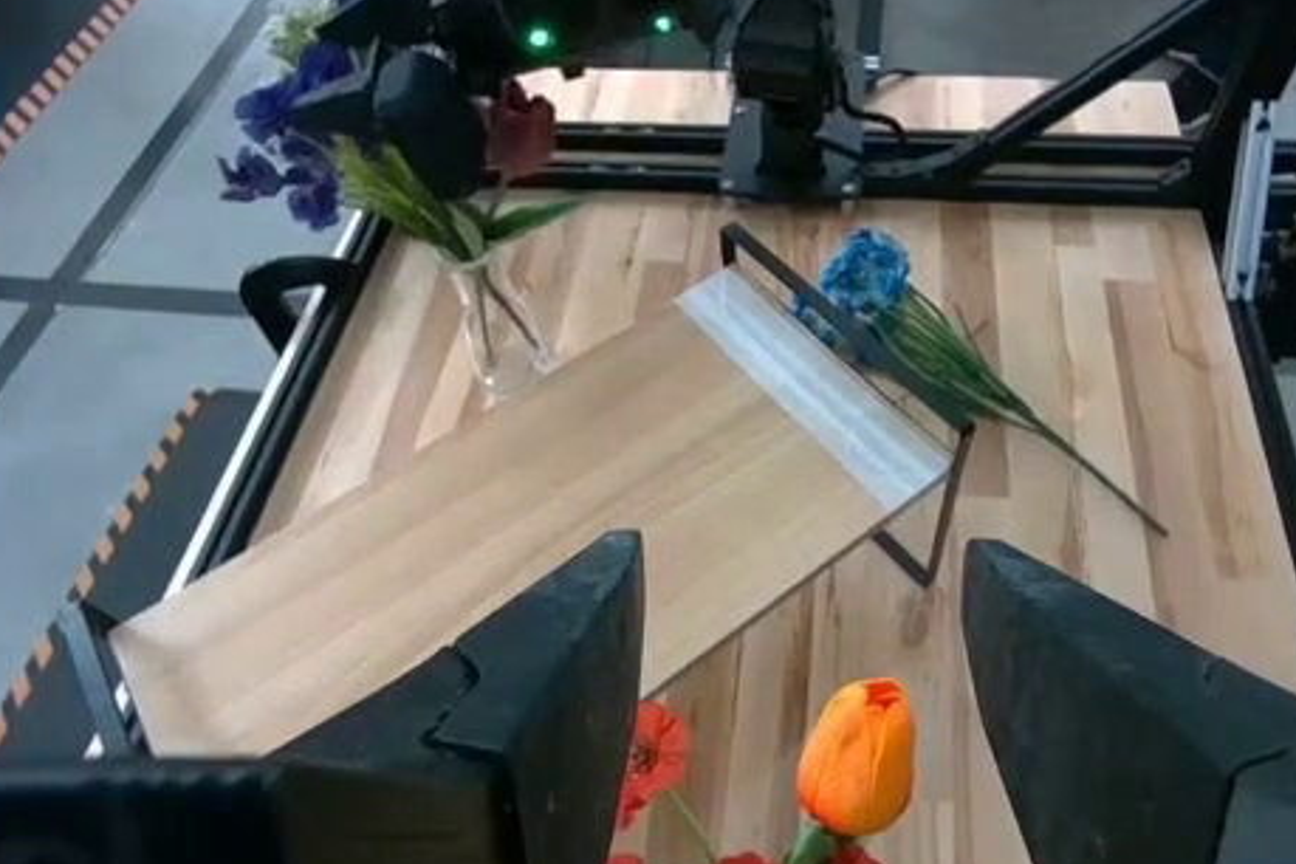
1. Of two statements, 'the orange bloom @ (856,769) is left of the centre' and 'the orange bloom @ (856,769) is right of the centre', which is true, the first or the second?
the second
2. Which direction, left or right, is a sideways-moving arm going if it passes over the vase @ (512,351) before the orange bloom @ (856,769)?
right
